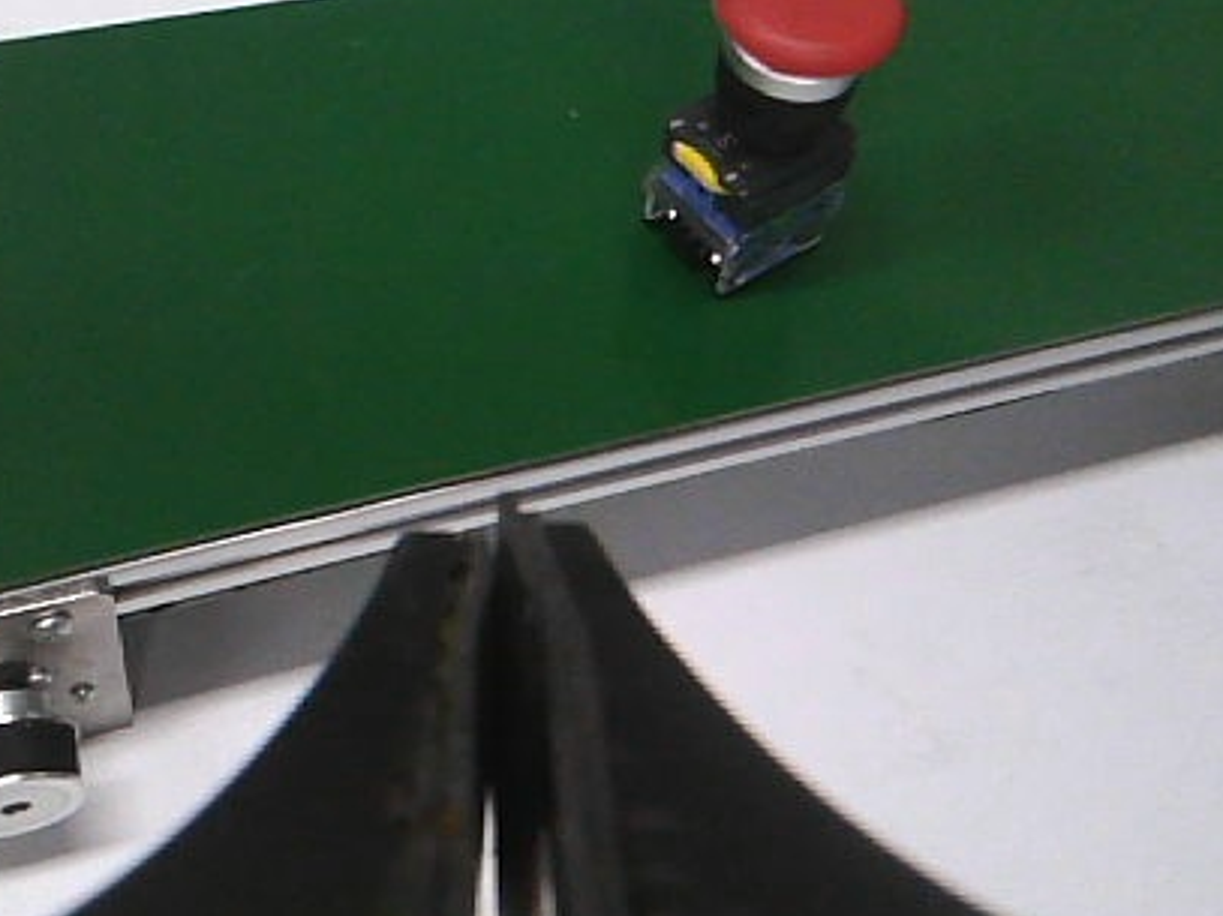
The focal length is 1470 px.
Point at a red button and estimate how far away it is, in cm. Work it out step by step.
Location: (806, 1)
Endpoints: (713, 6), (902, 6)
Size in pixels = 902 − 713 = 189 px
True size ≈ 3.6 cm
Distance from the camera = focal length × true size / size in pixels = 1470 × 3.6 / 189 = 28.0 cm
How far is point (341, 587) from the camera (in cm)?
34.1
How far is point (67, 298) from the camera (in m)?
0.323
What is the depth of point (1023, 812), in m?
0.344
